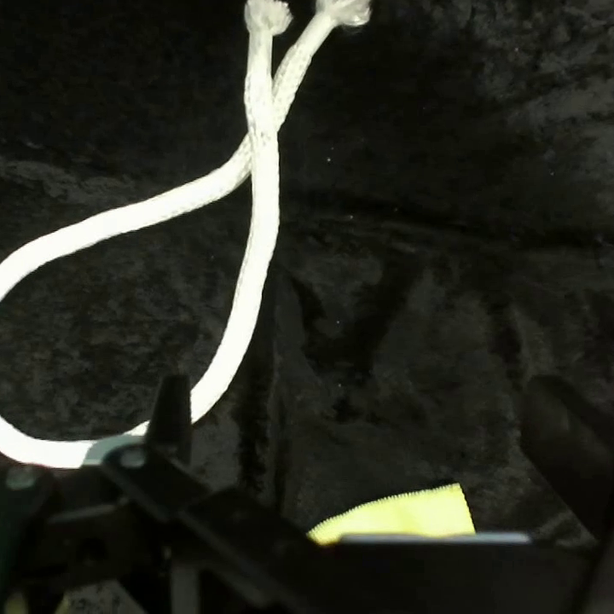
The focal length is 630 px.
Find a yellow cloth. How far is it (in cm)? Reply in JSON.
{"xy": [427, 512], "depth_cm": 30.4}
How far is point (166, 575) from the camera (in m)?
0.098
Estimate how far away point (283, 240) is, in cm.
32.5
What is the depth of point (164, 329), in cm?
33.4
